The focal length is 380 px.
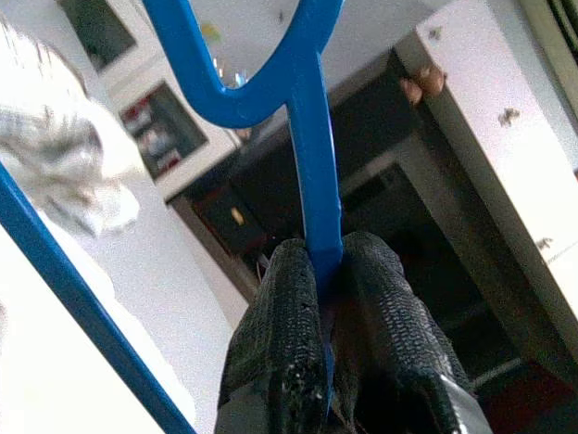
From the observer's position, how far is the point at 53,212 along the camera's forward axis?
40.9 centimetres

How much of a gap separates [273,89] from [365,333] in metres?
0.049

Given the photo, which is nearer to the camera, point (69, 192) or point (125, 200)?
point (69, 192)

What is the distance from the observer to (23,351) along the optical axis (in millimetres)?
166

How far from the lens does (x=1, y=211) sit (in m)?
0.083

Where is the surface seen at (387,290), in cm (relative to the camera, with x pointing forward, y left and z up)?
(6.8, -1.8, -1.4)

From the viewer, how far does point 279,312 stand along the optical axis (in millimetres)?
65

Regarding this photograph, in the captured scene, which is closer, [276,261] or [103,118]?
[276,261]

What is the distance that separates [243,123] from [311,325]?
42 millimetres

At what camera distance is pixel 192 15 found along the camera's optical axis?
2.76 inches

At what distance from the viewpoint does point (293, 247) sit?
0.088 meters

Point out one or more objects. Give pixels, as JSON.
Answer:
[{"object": "hanger", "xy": [314, 180]}]

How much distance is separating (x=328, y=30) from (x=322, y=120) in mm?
17

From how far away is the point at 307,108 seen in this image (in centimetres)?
7.5

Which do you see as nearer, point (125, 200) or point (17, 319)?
point (17, 319)

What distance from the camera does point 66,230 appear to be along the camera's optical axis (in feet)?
1.364

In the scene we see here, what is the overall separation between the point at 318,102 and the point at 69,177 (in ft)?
1.243

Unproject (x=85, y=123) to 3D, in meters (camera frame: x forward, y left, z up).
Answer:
(0.354, 0.196, 0.089)
